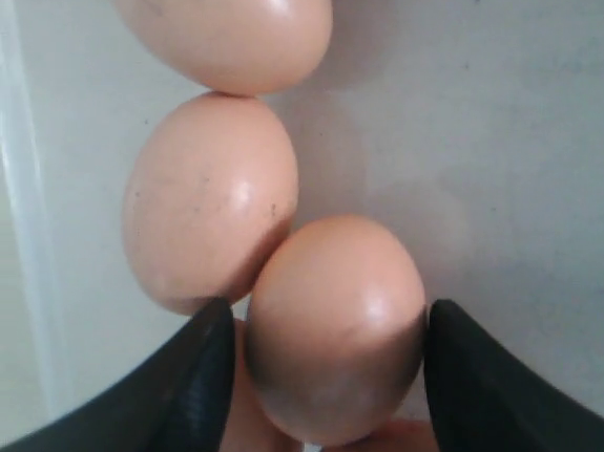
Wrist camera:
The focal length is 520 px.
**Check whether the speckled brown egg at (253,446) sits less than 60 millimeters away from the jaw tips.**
yes

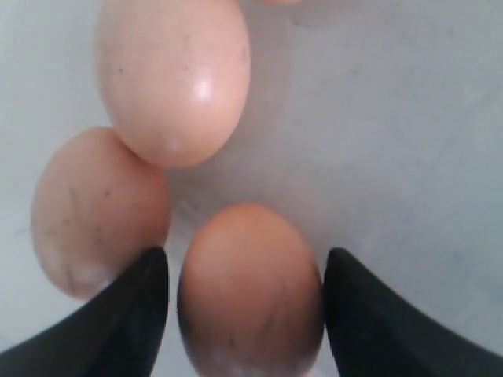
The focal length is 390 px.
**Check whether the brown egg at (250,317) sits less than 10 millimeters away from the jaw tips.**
no

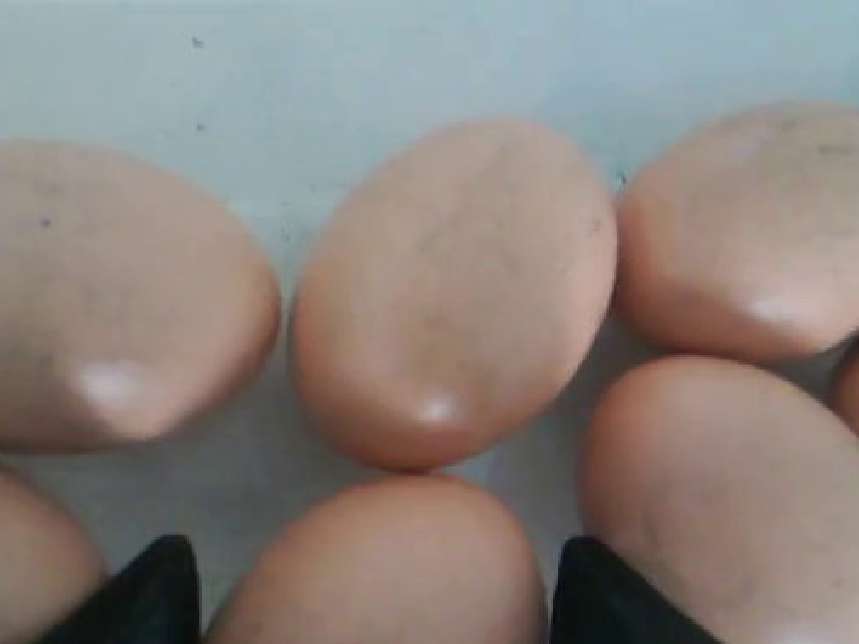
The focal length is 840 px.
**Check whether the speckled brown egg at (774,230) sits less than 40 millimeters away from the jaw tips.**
no

